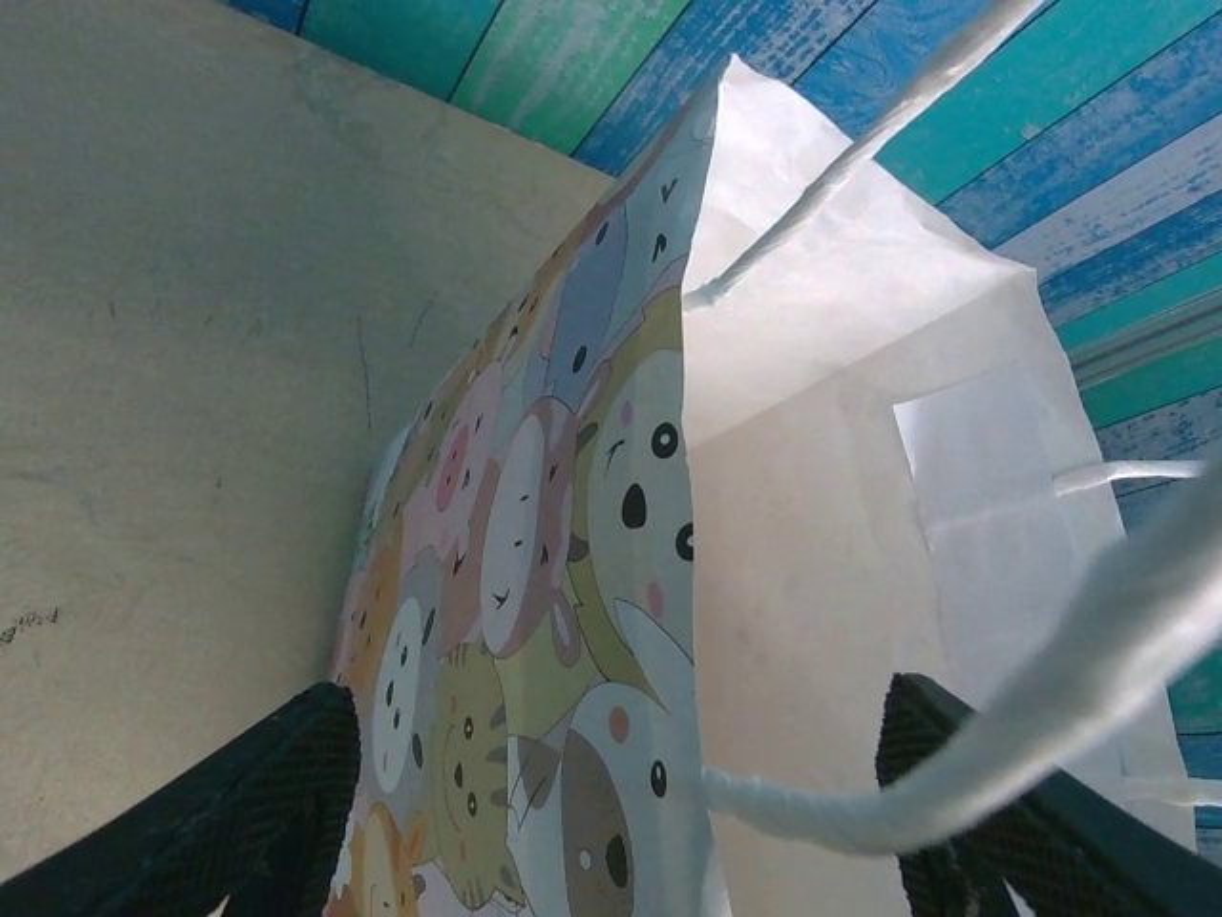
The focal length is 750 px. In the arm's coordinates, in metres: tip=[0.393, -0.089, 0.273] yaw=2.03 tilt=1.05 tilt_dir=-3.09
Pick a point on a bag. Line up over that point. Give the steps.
Bag: pixel (871, 415)
Going straight down, the gripper lands at: (245, 783)
Offset right in the picture ≈ 0.137 m
Offset up in the picture ≈ 0.110 m
Picture right, in the arm's axes = (cos(yaw), sin(yaw)) = (cos(2.03), sin(2.03)) = (-0.443, 0.896)
Picture up, in the arm's axes = (-sin(yaw), cos(yaw)) = (-0.896, -0.443)
Move = offset right × picture right + offset up × picture up = 0.137 × (-0.443, 0.896) + 0.110 × (-0.896, -0.443) = (-0.159, 0.074) m
New position = tip + move = (0.393, -0.089) + (-0.159, 0.074) = (0.234, -0.015) m
Length of the move = √((-0.159)² + 0.074²) = 0.175 m
Lined up already (within 0.02 m)? 0.175 ≥ 0.02, so no
